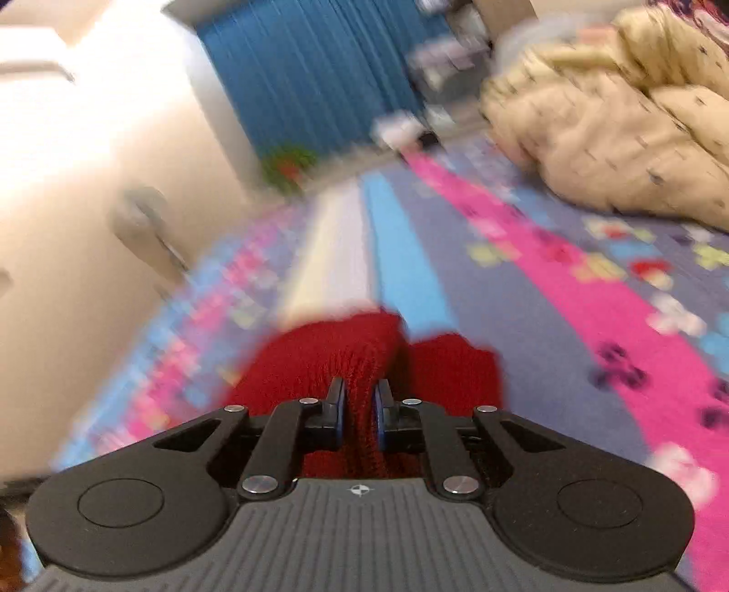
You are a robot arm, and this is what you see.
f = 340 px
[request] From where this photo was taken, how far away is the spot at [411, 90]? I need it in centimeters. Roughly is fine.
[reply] About 228 centimeters.
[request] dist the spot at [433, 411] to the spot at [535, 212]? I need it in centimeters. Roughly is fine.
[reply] About 69 centimeters.
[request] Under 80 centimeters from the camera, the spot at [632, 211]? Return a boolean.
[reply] True
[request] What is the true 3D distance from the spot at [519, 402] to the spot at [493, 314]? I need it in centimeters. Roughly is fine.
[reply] About 15 centimeters.
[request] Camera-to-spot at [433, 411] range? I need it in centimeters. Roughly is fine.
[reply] About 9 centimeters.
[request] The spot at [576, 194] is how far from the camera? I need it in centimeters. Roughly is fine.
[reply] About 55 centimeters.
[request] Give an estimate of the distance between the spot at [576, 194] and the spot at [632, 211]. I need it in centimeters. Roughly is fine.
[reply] About 13 centimeters.
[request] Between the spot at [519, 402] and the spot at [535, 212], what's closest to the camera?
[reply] The spot at [519, 402].
